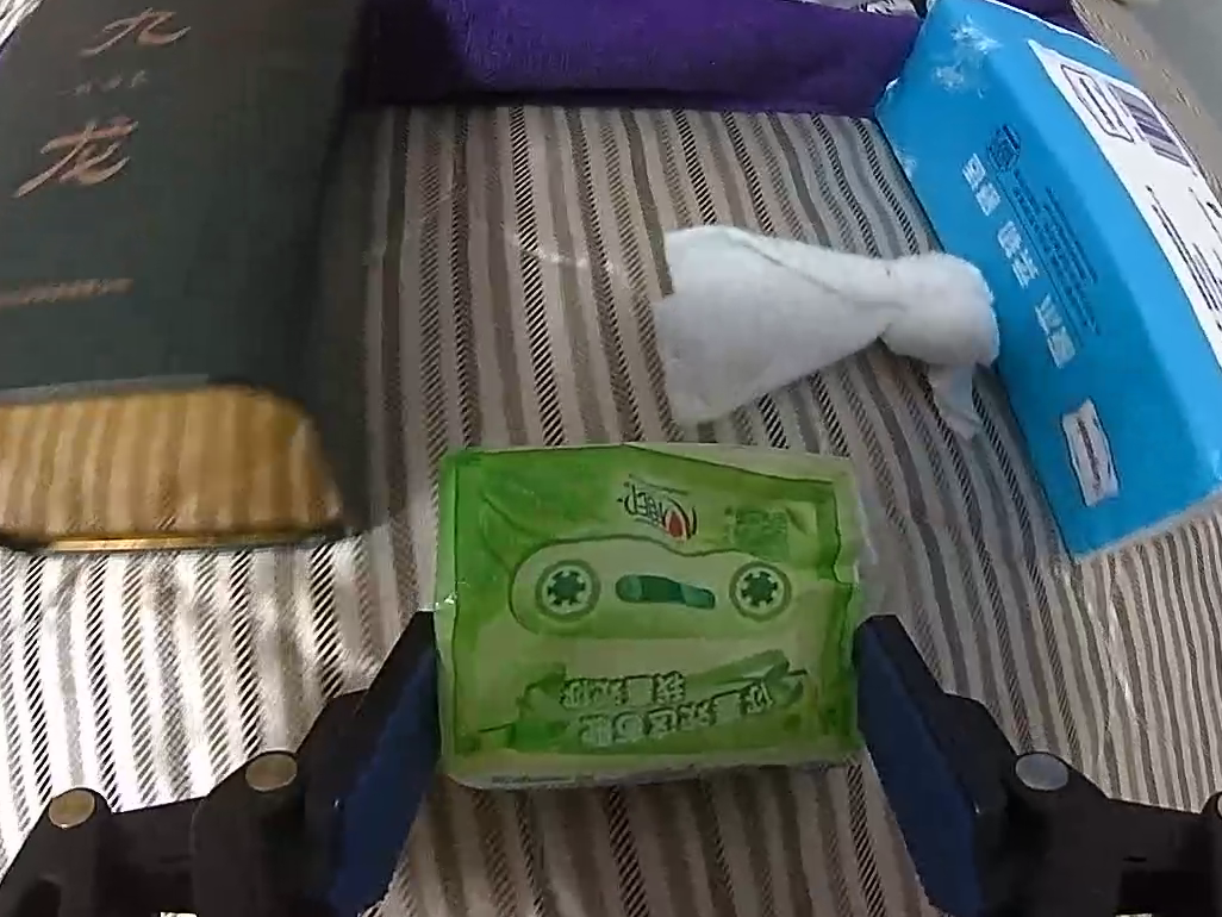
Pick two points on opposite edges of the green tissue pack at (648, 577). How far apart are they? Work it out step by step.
Physical size ≈ 5.2 cm
Opposite edges: (644, 445), (655, 777)
Size in pixels = √((655 − 644)² + (777 − 445)²) = 332 px
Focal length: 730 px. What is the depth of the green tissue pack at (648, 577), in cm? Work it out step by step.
Distance from the camera = focal length × physical size ÷ size in pixels = 730 × 5.2 ÷ 332 = 11.4 cm
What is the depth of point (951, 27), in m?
0.170
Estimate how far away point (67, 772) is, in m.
0.092
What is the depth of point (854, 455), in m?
0.163
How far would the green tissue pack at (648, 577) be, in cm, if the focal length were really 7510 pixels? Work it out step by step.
Distance from the camera = focal length × physical size ÷ size in pixels = 7510 × 5.2 ÷ 332 = 117.6 cm
